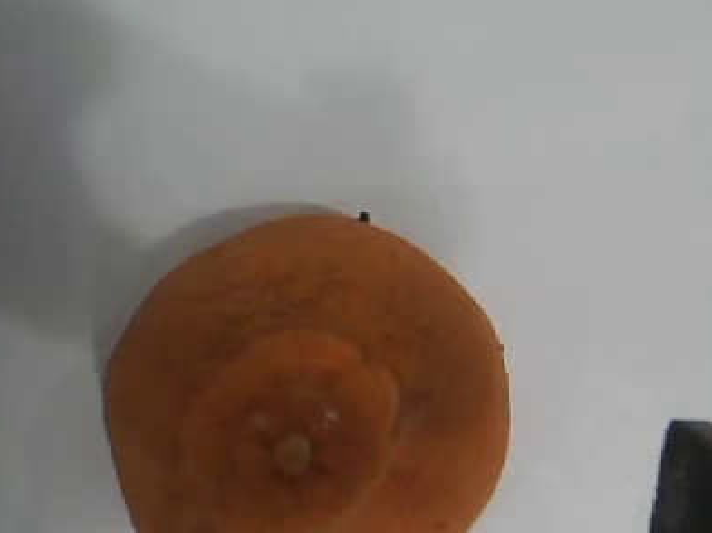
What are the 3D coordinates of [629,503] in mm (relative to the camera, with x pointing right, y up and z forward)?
(60, -52, 210)

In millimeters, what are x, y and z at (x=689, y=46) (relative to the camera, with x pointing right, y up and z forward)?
(79, 53, 224)

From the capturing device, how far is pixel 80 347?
0.22m

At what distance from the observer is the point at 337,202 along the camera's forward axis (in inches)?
8.73

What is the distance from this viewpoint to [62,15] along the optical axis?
0.23 m

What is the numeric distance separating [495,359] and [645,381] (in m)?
0.04

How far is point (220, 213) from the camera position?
0.22 m

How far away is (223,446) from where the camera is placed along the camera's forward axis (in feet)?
0.52

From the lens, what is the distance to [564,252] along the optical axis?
218 mm

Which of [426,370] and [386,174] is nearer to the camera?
[426,370]

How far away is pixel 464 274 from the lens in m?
0.22

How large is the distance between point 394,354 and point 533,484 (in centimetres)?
6.1

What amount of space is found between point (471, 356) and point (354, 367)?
39 mm

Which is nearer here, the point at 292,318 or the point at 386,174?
the point at 292,318

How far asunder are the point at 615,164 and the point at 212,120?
0.318 ft

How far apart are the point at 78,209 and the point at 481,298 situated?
3.90 inches

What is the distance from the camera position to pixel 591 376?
21.4cm

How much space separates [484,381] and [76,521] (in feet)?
0.32

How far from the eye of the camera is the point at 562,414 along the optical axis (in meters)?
0.21

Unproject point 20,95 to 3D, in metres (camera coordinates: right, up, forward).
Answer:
(-0.084, 0.043, 0.229)

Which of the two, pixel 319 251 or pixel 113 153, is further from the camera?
pixel 113 153
